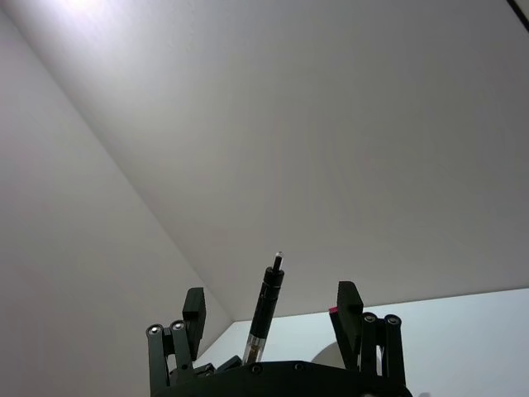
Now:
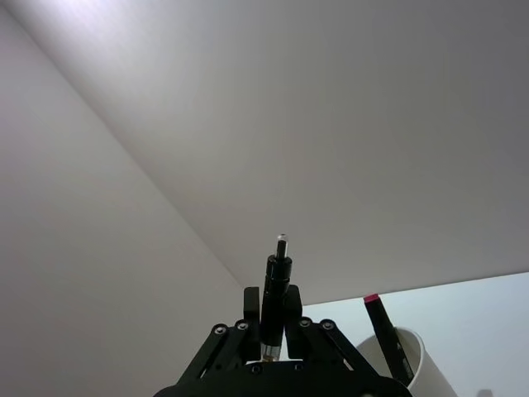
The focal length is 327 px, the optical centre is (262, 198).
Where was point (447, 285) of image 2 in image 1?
[406, 303]
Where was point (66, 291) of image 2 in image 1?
[42, 289]
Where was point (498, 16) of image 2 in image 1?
[455, 82]
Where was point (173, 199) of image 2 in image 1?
[156, 205]
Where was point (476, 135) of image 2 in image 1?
[436, 174]
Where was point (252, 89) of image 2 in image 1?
[245, 112]
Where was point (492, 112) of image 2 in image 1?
[449, 157]
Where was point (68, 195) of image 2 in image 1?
[52, 193]
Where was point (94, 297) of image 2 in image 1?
[70, 296]
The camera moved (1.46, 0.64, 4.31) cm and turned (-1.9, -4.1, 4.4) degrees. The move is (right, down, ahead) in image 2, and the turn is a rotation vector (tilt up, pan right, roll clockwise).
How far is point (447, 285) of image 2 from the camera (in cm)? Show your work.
Same point in image 1: (406, 303)
Lens distortion: small
Without the rotation = (406, 303) rotated by (1.9, 4.1, -4.4) degrees = (441, 282)
Shift in x = 441 - 447 = -6 px, too small to triangulate
Estimated depth ≈ 48.9 cm
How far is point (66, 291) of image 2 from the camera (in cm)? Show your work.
Same point in image 1: (42, 289)
Lens distortion: small
Without the rotation = (42, 289) rotated by (1.9, 4.1, -4.4) degrees = (83, 289)
Shift in x = 83 - 66 = 17 px
Pixels from centre = 83 - 262 = -179 px
Depth = (focal length × move right - pixels from centre × move ahead) / shift = (327 × 1.46 - (-179) × 4.31) / 17 = (477.42 - (-771.49)) / 17 = 1248.91 / 17 = 73.5 cm
